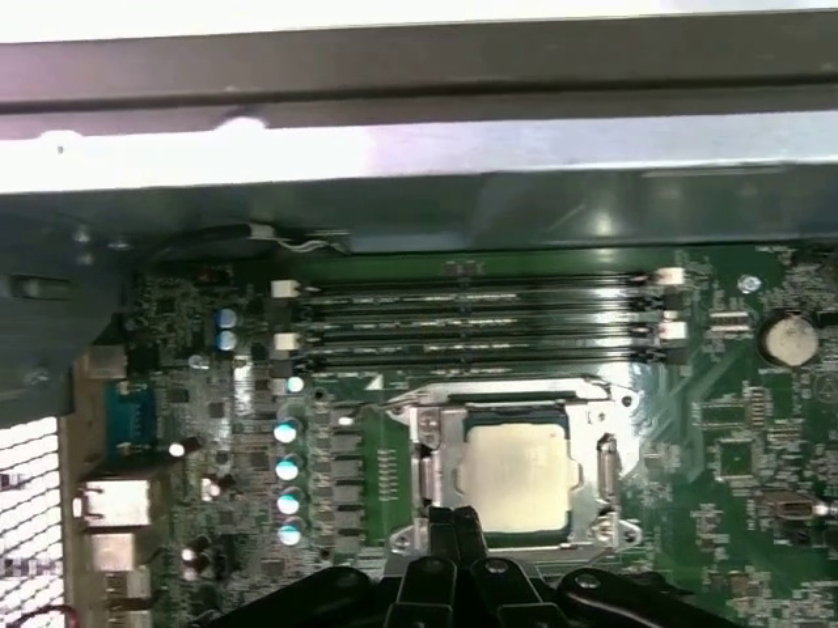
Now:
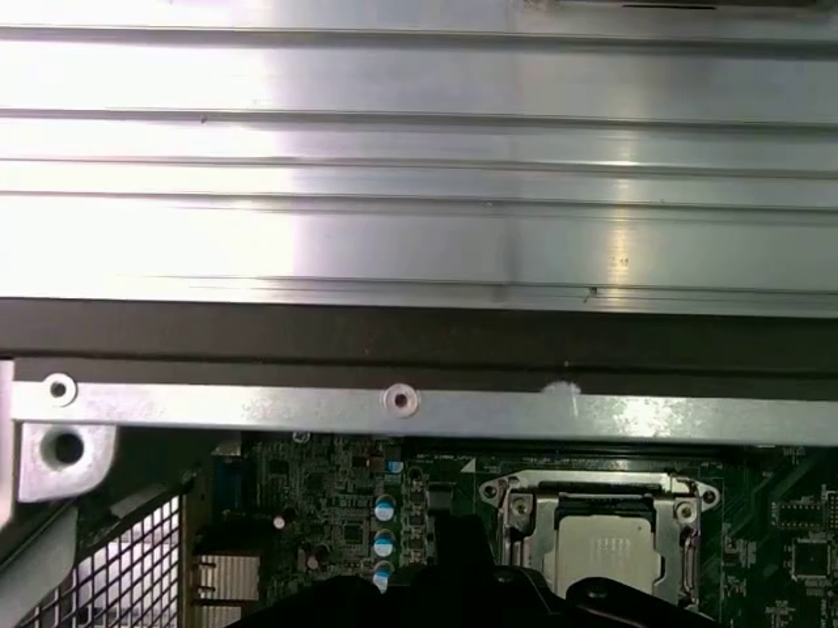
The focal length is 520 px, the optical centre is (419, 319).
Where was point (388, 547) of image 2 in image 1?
[293, 470]
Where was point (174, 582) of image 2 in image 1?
[53, 509]
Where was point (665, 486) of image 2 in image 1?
[580, 391]
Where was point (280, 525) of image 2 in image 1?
[179, 452]
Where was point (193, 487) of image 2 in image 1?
[74, 410]
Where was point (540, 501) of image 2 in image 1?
[447, 412]
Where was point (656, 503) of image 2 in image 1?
[569, 408]
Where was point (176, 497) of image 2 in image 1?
[50, 418]
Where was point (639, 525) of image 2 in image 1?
[552, 432]
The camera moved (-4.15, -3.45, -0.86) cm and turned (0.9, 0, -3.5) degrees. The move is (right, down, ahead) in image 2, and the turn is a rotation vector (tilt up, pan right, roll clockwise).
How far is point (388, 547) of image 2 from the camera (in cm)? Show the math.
In image 1: (293, 470)
Lens distortion: small
Without the rotation = (293, 470) rotated by (-0.9, 0, 3.5) degrees = (283, 471)
Parallax in x = 283 - 388 = -105 px
Pixels from centre = 283 - 419 = -136 px
Depth = (focal length * move right - pixels from centre * move ahead) / parallax = (520 * (-4.15) - (-136) * (-0.86)) / (-105) = (-2158 - 116.96) / (-105) = -2274.96 / (-105) = 21.7 cm
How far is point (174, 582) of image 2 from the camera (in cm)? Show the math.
In image 1: (53, 509)
Lens distortion: small
Without the rotation = (53, 509) rotated by (-0.9, 0, 3.5) degrees = (40, 495)
Parallax in x = 40 - 174 = -134 px
Pixels from centre = 40 - 419 = -379 px
Depth = (focal length * move right - pixels from centre * move ahead) / parallax = (520 * (-4.15) - (-379) * (-0.86)) / (-134) = (-2158 - 325.94) / (-134) = -2483.94 / (-134) = 18.5 cm
